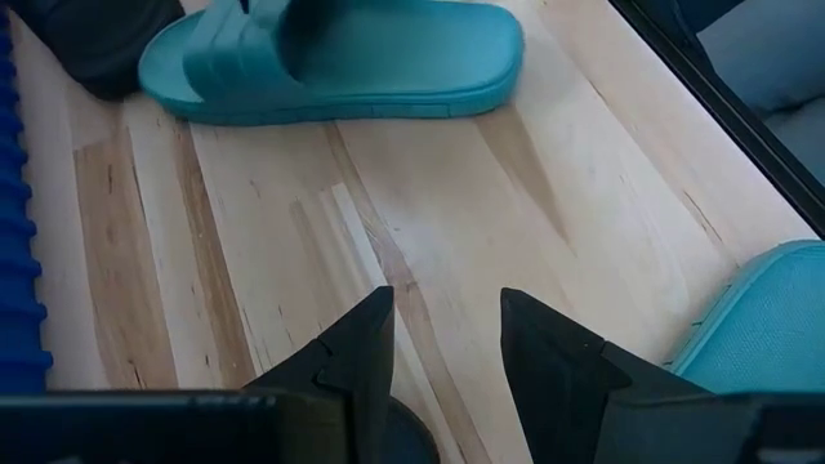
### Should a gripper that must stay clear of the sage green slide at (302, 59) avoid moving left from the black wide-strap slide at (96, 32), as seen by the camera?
No.

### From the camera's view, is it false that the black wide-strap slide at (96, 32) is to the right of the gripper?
Yes.

